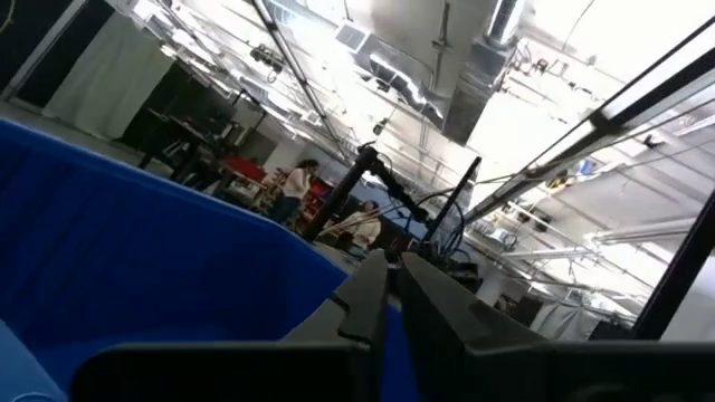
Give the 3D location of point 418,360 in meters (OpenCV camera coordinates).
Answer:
(0.013, 0.036, 0.083)

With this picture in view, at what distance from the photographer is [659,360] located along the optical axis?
0.035m

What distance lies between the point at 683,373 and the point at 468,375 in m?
0.028

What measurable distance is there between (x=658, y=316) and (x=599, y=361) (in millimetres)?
703

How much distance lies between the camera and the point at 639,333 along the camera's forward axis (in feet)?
1.851

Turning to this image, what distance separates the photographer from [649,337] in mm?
558

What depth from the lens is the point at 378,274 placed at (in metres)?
0.088

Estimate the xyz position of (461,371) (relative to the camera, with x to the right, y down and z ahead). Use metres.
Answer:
(0.017, 0.027, 0.059)

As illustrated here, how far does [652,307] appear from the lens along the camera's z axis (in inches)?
22.17

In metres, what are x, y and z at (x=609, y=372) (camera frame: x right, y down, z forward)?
(0.025, 0.017, 0.035)

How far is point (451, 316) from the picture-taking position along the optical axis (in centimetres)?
6.6

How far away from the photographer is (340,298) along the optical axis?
0.073 metres

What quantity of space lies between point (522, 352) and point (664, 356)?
13 mm

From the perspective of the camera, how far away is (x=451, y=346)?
6.3cm

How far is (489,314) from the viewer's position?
0.219 feet
